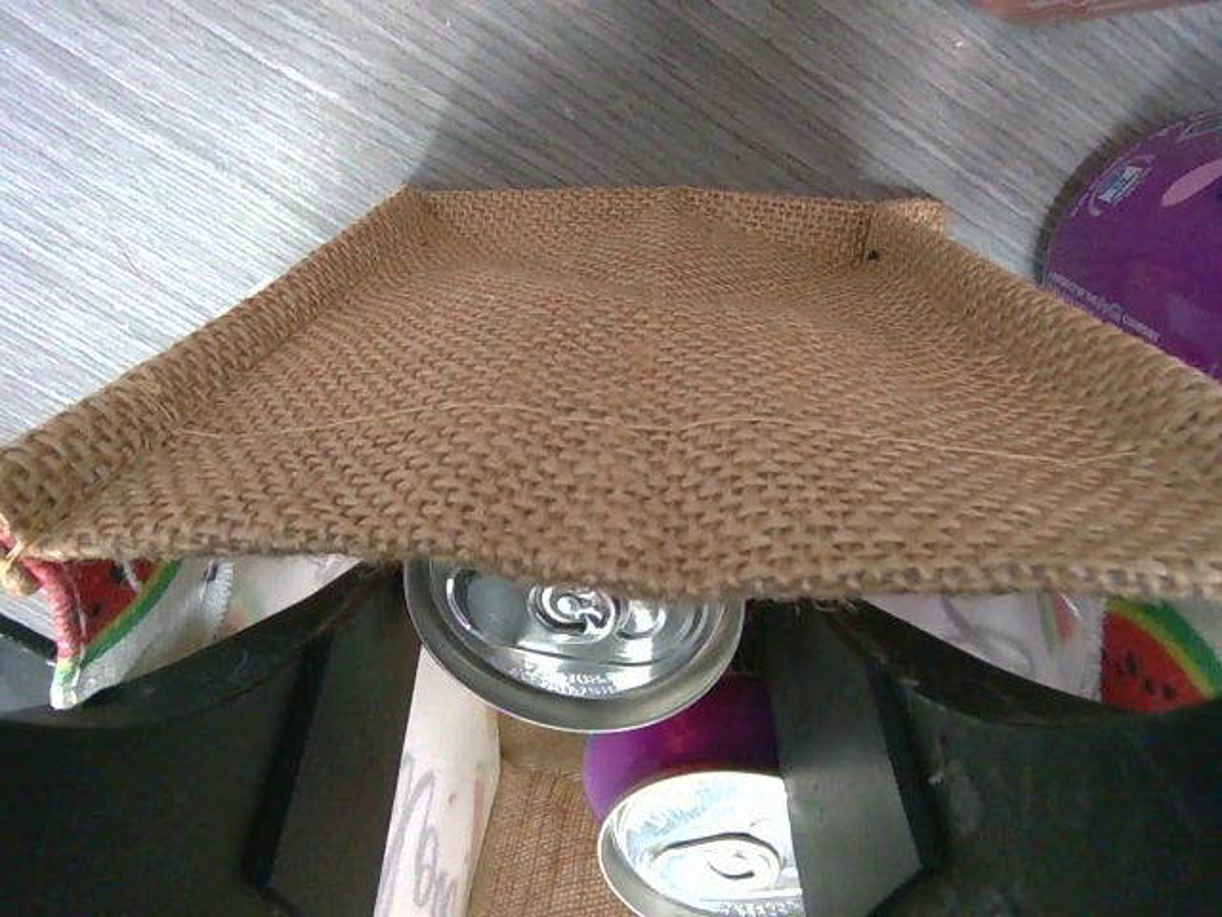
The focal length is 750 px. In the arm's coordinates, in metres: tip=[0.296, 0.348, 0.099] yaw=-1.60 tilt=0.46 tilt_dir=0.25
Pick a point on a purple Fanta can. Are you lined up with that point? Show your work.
Purple Fanta can: pixel (1135, 253)
Going straight down, the gripper lands at: (589, 556)
Error right in the image ≈ 0.103 m
Error up in the image ≈ 0.055 m
Image right, in the arm's axes = (cos(yaw), sin(yaw)) = (cos(-1.60), sin(-1.60)) = (-0.029, -1.000)
Image up, in the arm's axes = (-sin(yaw), cos(yaw)) = (1.000, -0.029)
Move = error right × image right + error up × image up = 0.103 × (-0.029, -1.000) + 0.055 × (1.000, -0.029) = (0.052, -0.105) m
Goal = tip + move = (0.296, 0.348) + (0.052, -0.105) = (0.348, 0.243) m
Distance to move = √(0.052² + (-0.105)²) = 0.117 m
Lined up (within 0.02 m)? 0.117 ≥ 0.02, so no
